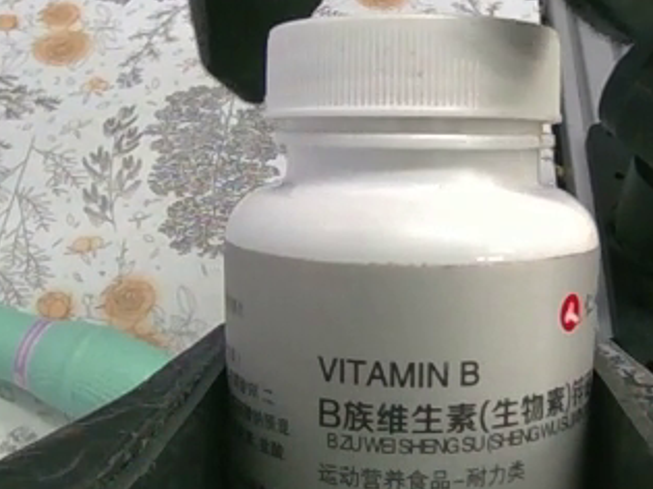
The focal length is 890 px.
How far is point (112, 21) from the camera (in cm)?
65.4
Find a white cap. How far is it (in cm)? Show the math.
Position in the image: (376, 65)
Opposite edges: (268, 67), (558, 69)
Span in the image = sqrt((558 - 268)^2 + (69 - 67)^2) = 290 px
Actual span: about 3.6 cm
Depth = focal length * actual span / span in the image = 890 * 3.6 / 290 = 11.0 cm
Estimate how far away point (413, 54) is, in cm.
10.2
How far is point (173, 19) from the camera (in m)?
0.658
